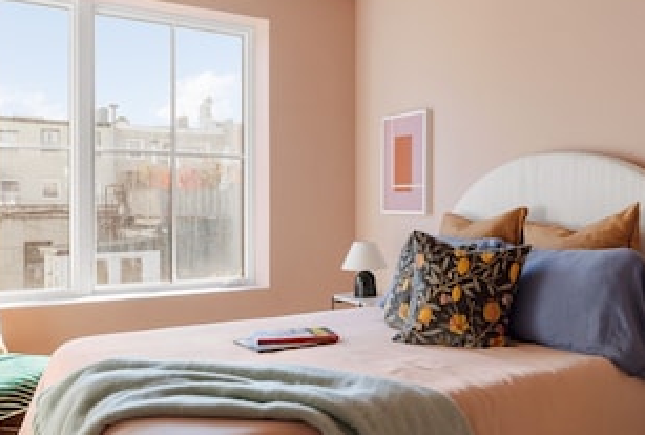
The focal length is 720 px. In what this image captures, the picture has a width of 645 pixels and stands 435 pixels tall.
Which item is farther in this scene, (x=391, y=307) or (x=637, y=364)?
(x=391, y=307)

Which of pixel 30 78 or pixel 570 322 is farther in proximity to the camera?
pixel 30 78

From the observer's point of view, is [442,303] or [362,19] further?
[362,19]

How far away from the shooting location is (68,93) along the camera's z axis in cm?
428

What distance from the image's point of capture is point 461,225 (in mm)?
3438

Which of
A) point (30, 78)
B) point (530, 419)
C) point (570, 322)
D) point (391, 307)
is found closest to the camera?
point (530, 419)

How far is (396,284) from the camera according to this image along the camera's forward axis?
2.97 meters

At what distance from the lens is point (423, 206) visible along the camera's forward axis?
4235mm

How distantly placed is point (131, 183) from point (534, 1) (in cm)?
254

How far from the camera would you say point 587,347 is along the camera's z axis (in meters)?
2.41

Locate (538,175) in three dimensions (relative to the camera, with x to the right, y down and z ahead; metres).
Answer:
(1.03, -0.20, 3.32)

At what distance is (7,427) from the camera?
337 cm

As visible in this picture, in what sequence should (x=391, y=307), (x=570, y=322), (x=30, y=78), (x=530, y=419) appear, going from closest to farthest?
(x=530, y=419) → (x=570, y=322) → (x=391, y=307) → (x=30, y=78)

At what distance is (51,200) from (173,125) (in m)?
0.85

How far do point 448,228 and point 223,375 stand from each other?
1.71m

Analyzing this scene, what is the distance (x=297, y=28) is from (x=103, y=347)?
2800 mm

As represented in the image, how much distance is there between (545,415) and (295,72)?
3.16 m

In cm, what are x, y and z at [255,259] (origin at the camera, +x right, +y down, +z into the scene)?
(-43, 28, 479)

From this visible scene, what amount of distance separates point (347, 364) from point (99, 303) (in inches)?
88.3

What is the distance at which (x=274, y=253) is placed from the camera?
469 centimetres

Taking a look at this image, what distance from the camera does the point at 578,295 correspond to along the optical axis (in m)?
2.50

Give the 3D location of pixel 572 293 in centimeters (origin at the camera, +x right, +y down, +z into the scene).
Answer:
(91, 27, 252)

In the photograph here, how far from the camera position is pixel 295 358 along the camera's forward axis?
2470 mm
